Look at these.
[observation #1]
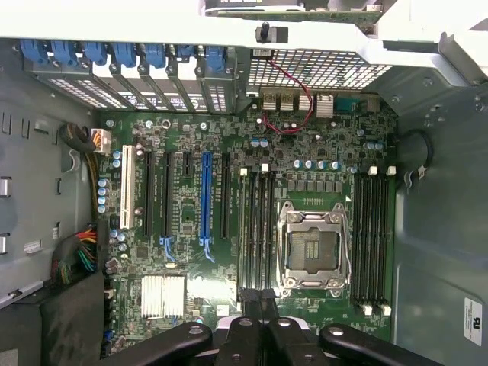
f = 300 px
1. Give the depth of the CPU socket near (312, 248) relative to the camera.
32.4cm
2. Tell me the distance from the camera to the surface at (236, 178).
32.4cm
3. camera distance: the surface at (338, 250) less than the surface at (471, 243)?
No
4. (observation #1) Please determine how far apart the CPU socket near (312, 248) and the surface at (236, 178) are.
11.1cm
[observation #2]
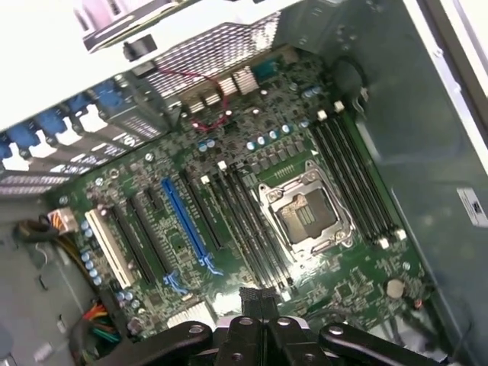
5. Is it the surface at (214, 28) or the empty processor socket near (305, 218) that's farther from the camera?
The empty processor socket near (305, 218)
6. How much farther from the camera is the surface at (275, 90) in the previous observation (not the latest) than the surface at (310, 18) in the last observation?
7.8cm
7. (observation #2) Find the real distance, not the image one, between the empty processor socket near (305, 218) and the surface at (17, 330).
26.2cm
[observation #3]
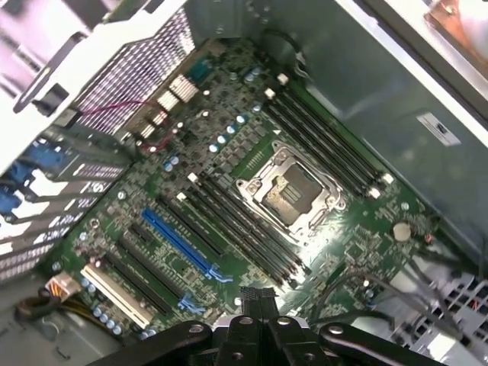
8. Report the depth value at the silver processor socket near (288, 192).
31.6cm
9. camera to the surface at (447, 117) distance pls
18.9cm
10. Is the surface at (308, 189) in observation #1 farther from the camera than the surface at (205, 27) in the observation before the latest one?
Yes
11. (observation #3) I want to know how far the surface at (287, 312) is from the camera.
31.7cm
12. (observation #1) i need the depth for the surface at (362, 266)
32.6cm
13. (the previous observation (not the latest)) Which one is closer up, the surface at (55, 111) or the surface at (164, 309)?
The surface at (55, 111)
